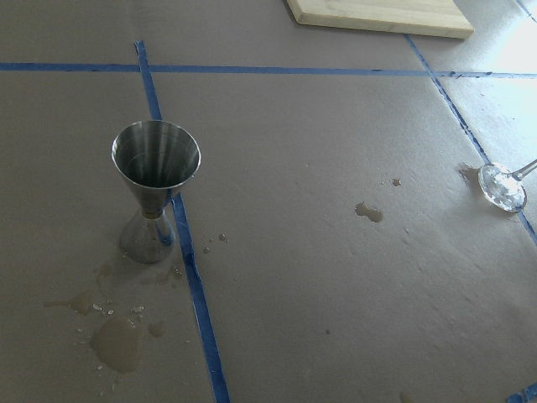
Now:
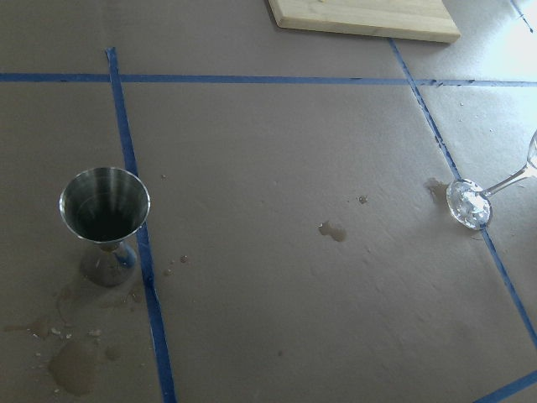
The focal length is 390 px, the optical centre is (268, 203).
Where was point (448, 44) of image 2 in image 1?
[462, 39]
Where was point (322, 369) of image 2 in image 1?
[372, 349]
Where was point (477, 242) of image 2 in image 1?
[515, 223]
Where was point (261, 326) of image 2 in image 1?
[305, 304]
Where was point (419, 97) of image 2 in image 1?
[440, 88]
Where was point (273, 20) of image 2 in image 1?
[292, 17]
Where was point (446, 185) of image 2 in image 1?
[477, 170]
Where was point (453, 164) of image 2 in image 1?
[481, 150]
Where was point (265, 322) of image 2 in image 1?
[309, 301]
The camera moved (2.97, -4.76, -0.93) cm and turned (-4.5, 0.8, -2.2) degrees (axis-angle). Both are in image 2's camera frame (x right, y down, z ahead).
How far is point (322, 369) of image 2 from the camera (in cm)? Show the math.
Match in image 1: (372, 349)
Lens distortion: small
With the camera's turn undone = (372, 349) rotated by (4.5, -0.8, 2.2) degrees = (359, 318)
Shift in y = 318 - 369 = -51 px
Pixels from centre = 318 - 203 = 115 px
Depth = (focal length * move down - pixels from centre * move ahead) / shift = (390 * (-4.76) - 115 * (-0.93)) / (-51) = (-1856.4 - (-106.95)) / (-51) = -1749.45 / (-51) = 34.3 cm
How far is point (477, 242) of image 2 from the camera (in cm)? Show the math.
Match in image 1: (515, 223)
Lens distortion: small
With the camera's turn undone = (515, 223) rotated by (4.5, -0.8, 2.2) degrees = (507, 202)
Shift in y = 202 - 242 = -40 px
Pixels from centre = 202 - 203 = -1 px
Depth = (focal length * move down - pixels from centre * move ahead) / shift = (390 * (-4.76) - (-1) * (-0.93)) / (-40) = (-1856.4 - 0.93) / (-40) = -1857.33 / (-40) = 46.4 cm
